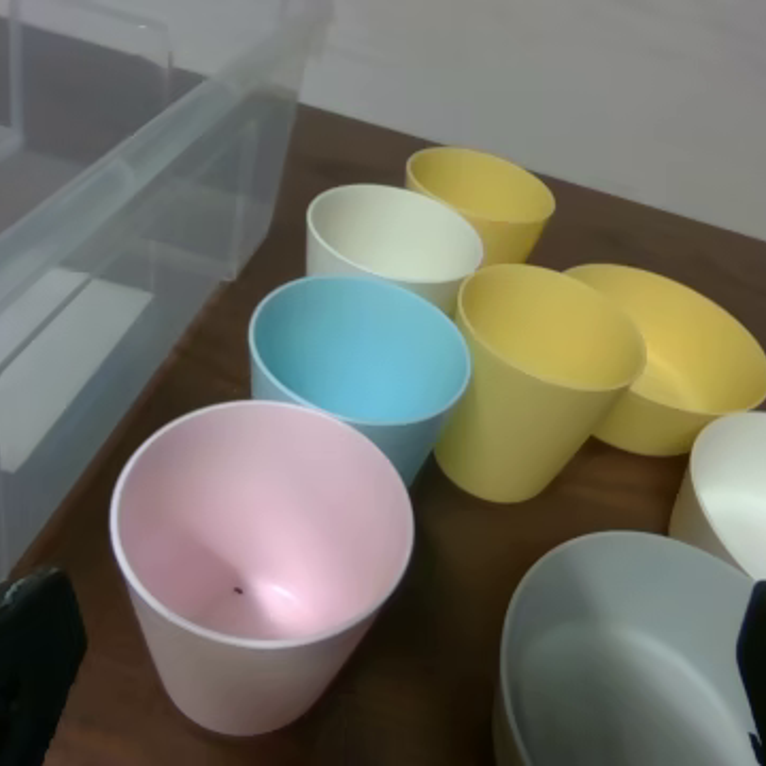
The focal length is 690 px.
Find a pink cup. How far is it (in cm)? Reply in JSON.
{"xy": [262, 530], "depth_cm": 23.4}
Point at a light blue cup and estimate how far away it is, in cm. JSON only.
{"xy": [356, 347], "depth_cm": 27.4}
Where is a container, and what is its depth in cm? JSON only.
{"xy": [7, 160], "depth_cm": 41.0}
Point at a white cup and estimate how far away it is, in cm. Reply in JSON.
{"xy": [390, 235], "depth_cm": 32.7}
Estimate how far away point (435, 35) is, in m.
0.532
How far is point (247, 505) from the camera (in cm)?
22.5
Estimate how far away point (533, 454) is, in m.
0.273
